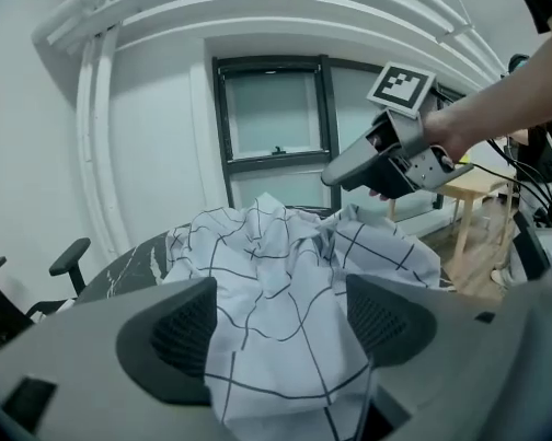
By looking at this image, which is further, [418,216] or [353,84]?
[418,216]

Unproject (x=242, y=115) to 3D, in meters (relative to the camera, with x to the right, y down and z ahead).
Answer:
(-0.273, -0.816, 1.123)

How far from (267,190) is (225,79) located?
973 millimetres

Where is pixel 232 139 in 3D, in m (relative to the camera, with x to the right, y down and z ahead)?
(-0.349, -0.632, 1.184)

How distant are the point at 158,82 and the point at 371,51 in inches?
64.52

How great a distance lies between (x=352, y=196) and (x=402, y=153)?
1.43 metres

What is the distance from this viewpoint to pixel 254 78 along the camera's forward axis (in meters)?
1.01

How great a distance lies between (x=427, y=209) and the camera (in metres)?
1.72

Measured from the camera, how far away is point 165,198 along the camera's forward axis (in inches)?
37.53

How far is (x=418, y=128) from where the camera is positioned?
117 millimetres

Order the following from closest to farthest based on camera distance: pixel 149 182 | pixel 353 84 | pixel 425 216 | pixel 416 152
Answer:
pixel 416 152 < pixel 149 182 < pixel 353 84 < pixel 425 216

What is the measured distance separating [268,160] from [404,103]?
46.37 inches

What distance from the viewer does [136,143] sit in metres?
0.81

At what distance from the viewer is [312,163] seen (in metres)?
1.28

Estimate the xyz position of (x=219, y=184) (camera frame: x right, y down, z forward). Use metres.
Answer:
(-0.375, -0.233, 1.047)

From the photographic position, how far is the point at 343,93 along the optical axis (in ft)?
3.66

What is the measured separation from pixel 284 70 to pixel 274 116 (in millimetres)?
396

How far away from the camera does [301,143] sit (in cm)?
126.5

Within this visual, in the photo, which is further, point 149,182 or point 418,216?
point 418,216

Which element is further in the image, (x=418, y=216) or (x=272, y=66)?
(x=418, y=216)

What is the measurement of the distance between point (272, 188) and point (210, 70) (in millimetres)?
1029

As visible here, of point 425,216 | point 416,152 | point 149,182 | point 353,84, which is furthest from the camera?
point 425,216

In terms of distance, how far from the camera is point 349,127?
4.025ft
